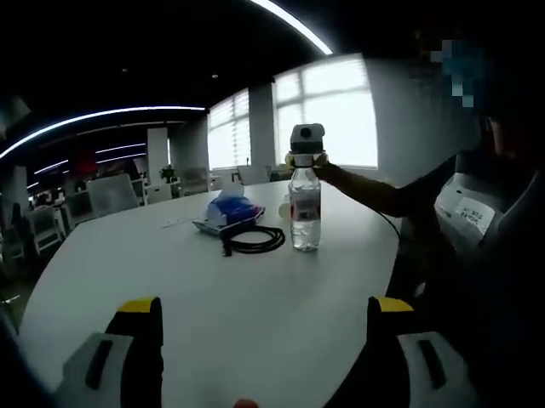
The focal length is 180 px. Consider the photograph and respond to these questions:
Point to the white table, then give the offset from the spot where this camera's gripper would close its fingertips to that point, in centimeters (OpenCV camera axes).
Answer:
[214, 306], offset (-6.7, 6.3, 6.8)

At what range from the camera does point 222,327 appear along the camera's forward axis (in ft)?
0.524

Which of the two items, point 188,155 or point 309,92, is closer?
point 309,92

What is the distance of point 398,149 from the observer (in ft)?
5.359

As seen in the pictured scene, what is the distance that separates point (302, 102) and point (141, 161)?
5206 millimetres

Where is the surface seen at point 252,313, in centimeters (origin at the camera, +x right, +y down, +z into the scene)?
(-2.1, 11.4, 18.4)

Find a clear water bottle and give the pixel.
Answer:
(305, 219)

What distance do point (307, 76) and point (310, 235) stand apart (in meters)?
3.095

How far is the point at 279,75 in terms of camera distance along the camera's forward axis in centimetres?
267.3

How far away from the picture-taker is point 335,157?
2.371m

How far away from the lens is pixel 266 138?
10.699 ft

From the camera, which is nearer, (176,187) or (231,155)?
(176,187)

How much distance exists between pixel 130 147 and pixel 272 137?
473.8 centimetres

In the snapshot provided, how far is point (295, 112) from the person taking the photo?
8.846 feet

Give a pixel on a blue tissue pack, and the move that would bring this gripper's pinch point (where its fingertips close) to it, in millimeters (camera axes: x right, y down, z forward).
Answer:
(228, 209), offset (-105, -62, 329)

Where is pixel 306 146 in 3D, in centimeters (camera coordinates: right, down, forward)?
(8.4, -15.6, 38.9)

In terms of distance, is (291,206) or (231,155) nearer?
(291,206)

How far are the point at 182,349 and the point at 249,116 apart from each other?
404.1 cm

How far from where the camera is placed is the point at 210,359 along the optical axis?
0.386 feet

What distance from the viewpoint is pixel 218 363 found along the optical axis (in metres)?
0.114
